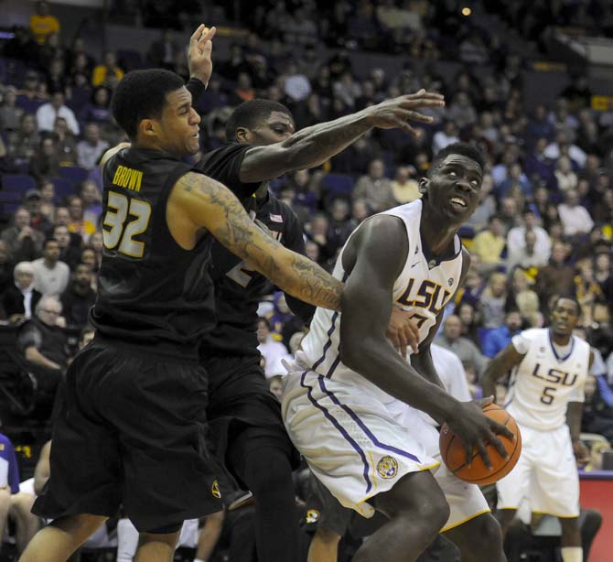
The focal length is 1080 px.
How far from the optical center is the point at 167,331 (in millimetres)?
3793

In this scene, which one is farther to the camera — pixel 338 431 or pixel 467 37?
pixel 467 37

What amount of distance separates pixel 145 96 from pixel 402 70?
15.9 meters

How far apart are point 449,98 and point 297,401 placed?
14.9 metres

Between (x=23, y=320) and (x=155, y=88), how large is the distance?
5348 millimetres

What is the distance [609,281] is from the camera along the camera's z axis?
45.9 feet

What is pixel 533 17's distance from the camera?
74.5 feet

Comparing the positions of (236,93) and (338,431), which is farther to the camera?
(236,93)

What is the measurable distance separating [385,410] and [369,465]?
0.30 metres

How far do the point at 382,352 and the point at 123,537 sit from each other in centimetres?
410

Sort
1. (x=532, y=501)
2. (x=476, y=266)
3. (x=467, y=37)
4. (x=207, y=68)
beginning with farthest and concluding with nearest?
(x=467, y=37) > (x=476, y=266) > (x=532, y=501) > (x=207, y=68)

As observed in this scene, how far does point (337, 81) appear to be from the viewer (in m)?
17.6

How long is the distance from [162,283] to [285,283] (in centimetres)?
44

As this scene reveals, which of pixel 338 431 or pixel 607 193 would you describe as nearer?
pixel 338 431

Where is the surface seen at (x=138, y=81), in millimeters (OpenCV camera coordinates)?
(-599, -714, 3838)

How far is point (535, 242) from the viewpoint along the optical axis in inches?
563

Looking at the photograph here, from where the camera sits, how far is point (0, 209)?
12.1 metres

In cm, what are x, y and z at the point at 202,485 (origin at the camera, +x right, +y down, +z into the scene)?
(-37, 73, 383)

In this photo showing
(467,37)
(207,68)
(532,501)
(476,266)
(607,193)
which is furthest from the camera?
(467,37)

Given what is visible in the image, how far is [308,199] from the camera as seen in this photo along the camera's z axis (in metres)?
13.9

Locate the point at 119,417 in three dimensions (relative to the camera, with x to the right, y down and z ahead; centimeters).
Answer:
(-66, 48, 379)

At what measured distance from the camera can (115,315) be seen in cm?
381

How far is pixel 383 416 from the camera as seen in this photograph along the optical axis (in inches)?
160
